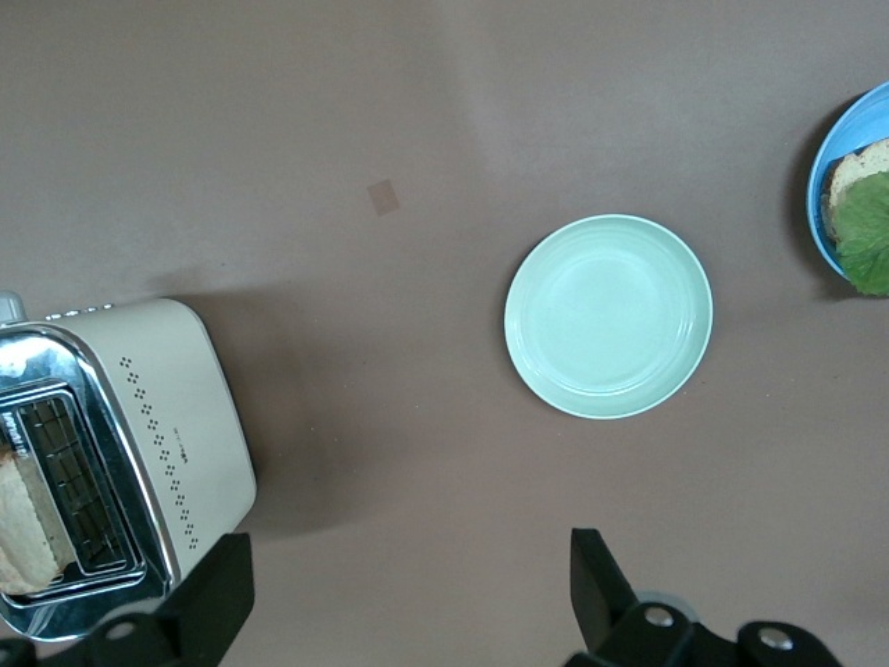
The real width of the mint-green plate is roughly 20.2 centimetres.
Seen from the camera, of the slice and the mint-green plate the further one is the mint-green plate.
